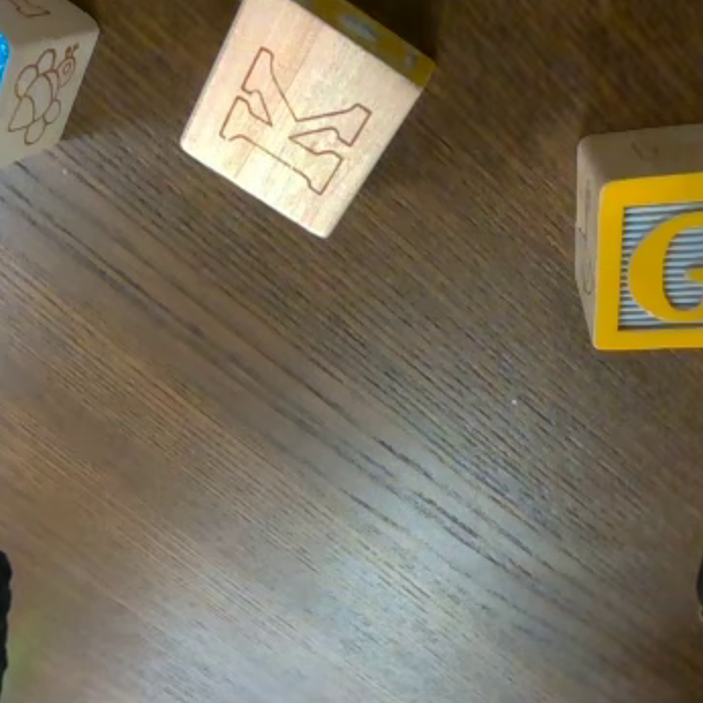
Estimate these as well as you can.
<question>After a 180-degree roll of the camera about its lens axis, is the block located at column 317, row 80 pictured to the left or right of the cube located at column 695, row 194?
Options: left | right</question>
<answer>right</answer>
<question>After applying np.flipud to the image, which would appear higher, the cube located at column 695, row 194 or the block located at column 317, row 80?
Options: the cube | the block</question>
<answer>the cube</answer>
